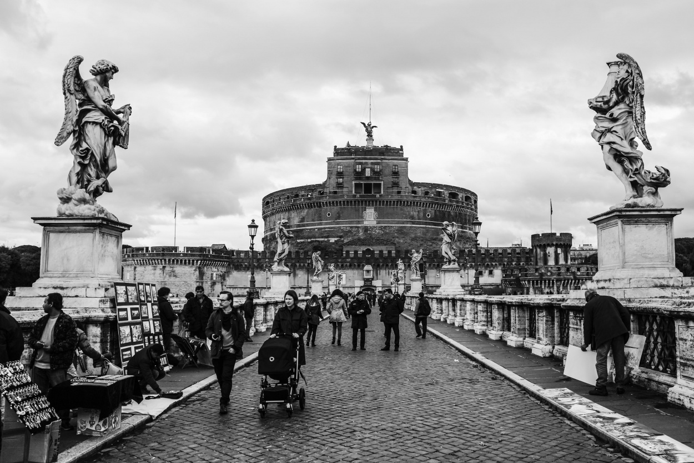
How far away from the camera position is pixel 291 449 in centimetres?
554

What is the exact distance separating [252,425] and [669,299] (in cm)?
545

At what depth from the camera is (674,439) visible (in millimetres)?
5215

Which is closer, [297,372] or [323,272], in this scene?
[297,372]

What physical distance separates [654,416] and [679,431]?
23.0 inches

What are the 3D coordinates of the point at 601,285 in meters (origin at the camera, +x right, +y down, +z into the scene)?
(3.78, 0.80, 8.69)

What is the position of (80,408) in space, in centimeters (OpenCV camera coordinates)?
(-263, 175, 576)

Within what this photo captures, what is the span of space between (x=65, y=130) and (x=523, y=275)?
75939 mm

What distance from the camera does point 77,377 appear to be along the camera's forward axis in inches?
237

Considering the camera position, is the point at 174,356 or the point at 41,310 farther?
the point at 174,356

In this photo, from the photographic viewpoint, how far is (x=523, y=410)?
709cm

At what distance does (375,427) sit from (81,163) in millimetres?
5570

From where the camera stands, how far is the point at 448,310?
24.8 metres

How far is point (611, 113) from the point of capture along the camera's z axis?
29.8 feet

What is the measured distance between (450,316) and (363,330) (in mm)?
9982

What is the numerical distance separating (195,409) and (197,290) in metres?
4.34

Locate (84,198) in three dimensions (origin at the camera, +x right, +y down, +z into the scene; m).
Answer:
(-3.67, -0.47, 8.15)

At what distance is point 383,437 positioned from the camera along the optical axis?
590 cm

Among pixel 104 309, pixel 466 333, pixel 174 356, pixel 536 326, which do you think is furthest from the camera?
pixel 466 333

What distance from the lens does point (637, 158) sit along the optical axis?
28.7ft

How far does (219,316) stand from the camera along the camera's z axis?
742 centimetres

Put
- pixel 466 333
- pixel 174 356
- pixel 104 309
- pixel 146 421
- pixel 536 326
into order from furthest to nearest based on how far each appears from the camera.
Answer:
1. pixel 466 333
2. pixel 536 326
3. pixel 174 356
4. pixel 104 309
5. pixel 146 421
